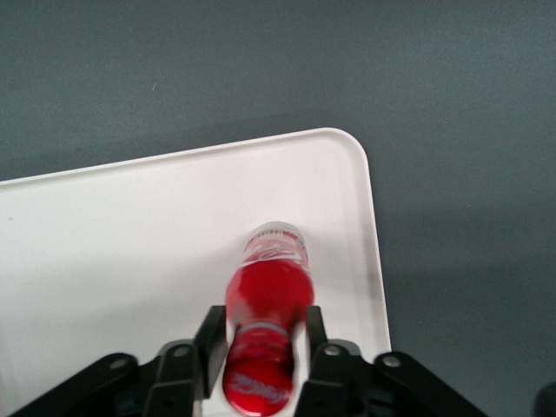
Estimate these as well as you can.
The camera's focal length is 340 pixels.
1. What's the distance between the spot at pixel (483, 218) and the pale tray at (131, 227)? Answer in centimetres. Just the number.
31.3
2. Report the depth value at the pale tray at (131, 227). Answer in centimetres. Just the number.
29.4
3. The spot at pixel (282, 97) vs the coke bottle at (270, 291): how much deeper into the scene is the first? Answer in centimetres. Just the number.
12.9
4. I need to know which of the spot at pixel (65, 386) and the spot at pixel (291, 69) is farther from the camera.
spot at pixel (291, 69)
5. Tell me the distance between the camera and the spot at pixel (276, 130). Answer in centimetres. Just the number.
28.7
